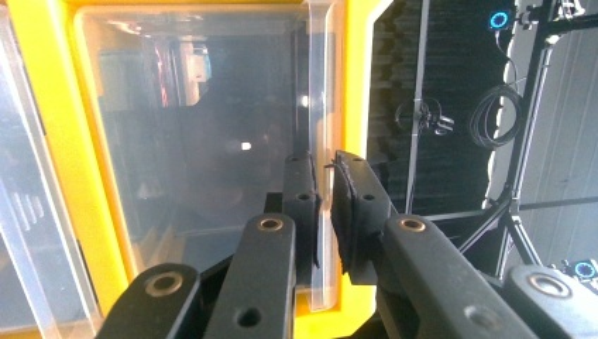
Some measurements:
distant one of the point at (504,134), the point at (564,247): The point at (564,247).
depth of the point at (378,137): 2.18 meters.
camera range to the point at (106,236): 0.11 meters.
the point at (562,96) camera distance: 2.55 meters.
